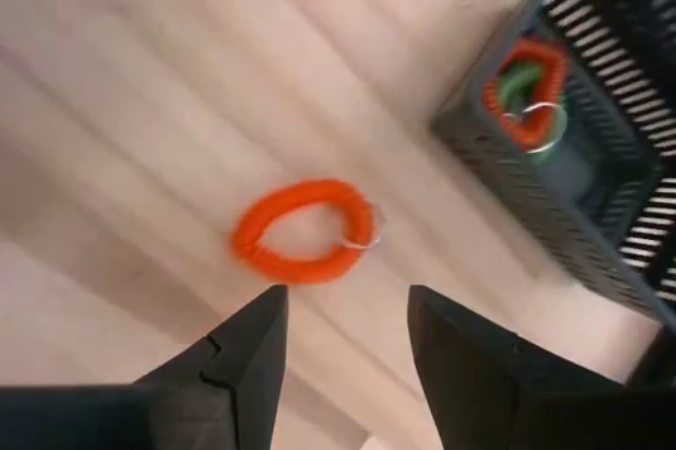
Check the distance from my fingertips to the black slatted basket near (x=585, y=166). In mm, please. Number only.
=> 182
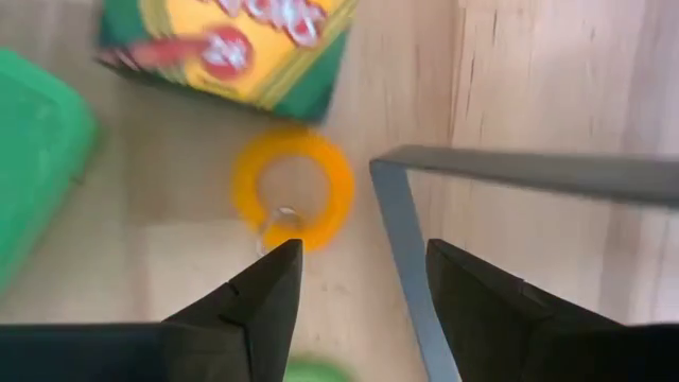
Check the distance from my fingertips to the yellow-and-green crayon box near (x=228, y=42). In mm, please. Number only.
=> 77
